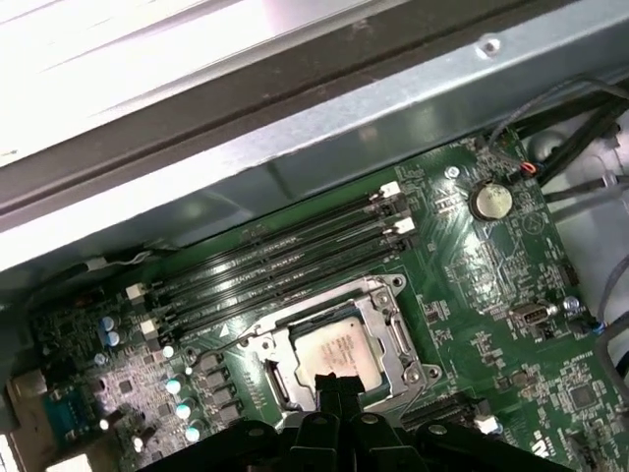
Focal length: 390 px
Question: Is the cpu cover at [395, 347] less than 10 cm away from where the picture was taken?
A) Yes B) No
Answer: B

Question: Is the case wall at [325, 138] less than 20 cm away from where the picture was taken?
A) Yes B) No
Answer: A

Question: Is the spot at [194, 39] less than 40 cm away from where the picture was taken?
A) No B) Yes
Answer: B

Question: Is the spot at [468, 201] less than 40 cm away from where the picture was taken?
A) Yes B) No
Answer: A

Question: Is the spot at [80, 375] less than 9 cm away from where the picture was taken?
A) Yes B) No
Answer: B

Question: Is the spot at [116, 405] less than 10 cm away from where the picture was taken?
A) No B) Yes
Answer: A

